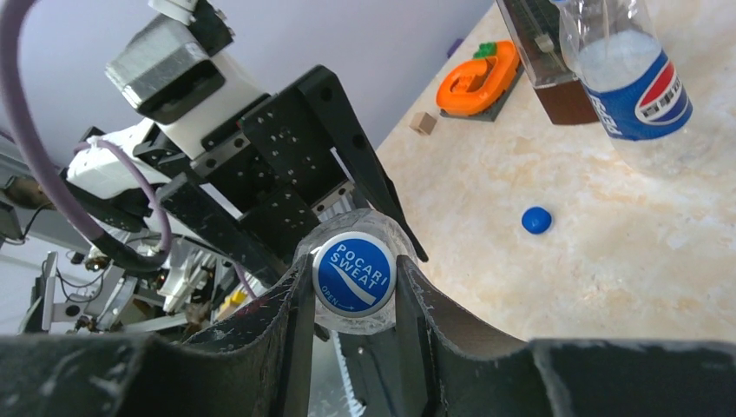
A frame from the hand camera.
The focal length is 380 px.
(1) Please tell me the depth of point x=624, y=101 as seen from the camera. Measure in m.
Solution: 0.273 m
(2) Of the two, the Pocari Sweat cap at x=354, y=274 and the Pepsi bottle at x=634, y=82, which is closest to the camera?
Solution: The Pocari Sweat cap
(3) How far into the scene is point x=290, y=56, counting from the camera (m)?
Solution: 0.721 m
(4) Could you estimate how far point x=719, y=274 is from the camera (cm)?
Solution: 28.5 cm
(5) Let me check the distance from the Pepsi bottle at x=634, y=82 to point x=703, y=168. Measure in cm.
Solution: 13.6 cm
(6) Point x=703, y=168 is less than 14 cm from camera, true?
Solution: No
